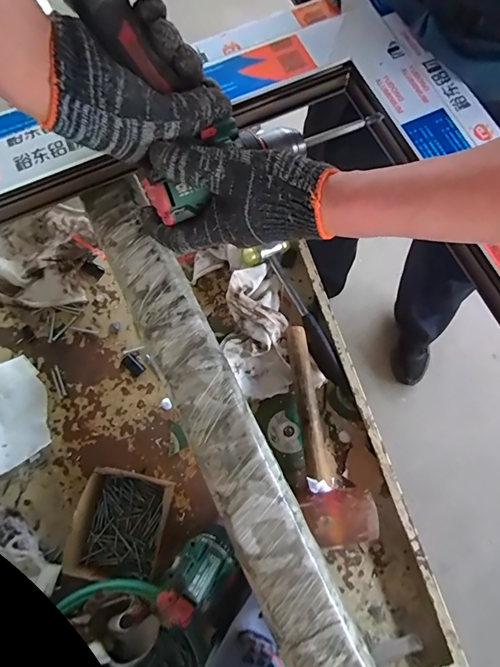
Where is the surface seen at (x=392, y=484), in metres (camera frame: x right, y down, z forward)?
(0.188, 0.198, 0.518)

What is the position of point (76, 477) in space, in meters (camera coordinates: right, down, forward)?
(-0.245, 0.203, 0.556)

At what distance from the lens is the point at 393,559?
1.700 feet

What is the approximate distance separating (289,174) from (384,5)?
25.1 centimetres

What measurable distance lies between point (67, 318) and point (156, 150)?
0.411m

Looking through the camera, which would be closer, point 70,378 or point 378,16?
point 378,16

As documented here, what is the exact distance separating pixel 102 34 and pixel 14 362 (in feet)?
1.583

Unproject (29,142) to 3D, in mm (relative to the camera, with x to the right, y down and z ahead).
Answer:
(-190, -165, 340)

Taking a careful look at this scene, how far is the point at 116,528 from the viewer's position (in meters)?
0.531

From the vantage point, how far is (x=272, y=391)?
57.7 centimetres

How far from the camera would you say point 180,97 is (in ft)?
0.898

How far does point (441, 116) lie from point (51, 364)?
58.0cm

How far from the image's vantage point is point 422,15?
340 millimetres

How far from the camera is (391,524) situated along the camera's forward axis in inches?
20.93

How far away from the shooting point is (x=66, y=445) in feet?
1.858

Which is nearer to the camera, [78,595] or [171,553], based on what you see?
[78,595]

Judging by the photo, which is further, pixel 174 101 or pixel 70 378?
pixel 70 378

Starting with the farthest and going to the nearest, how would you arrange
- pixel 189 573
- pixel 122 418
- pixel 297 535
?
pixel 122 418, pixel 189 573, pixel 297 535

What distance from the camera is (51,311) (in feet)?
2.027

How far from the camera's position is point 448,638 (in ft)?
1.549

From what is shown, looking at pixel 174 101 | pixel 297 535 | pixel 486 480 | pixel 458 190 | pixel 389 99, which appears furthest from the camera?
pixel 486 480

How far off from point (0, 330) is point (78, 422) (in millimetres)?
195

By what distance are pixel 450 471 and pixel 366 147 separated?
100.0cm
